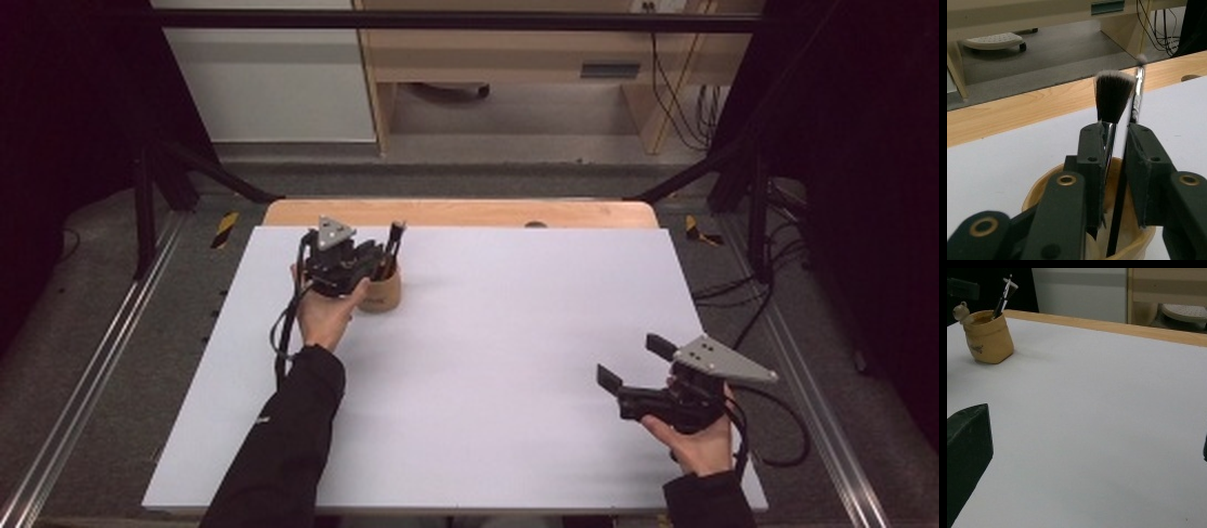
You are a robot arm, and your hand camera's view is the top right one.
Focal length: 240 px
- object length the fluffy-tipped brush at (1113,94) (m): 0.030
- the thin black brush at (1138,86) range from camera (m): 0.137
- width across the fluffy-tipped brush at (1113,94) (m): 0.020
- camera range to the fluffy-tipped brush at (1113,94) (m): 0.131
